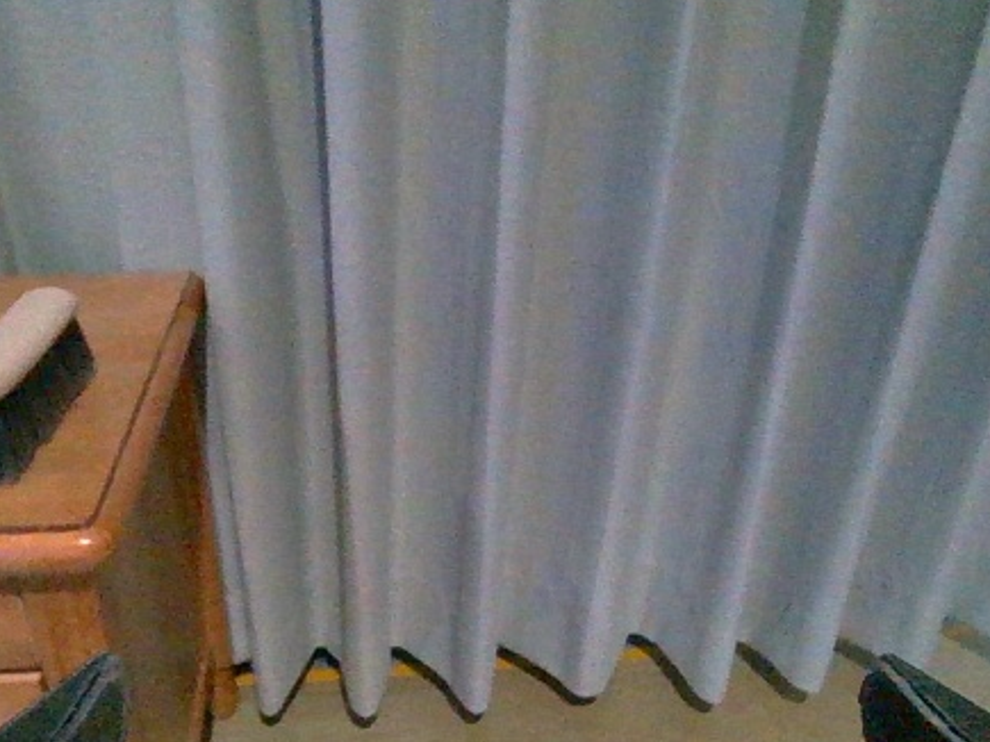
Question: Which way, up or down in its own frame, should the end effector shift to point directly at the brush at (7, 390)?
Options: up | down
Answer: down

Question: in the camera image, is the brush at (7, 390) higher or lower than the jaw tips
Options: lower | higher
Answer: higher

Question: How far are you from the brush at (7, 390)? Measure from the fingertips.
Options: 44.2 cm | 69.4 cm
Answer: 44.2 cm

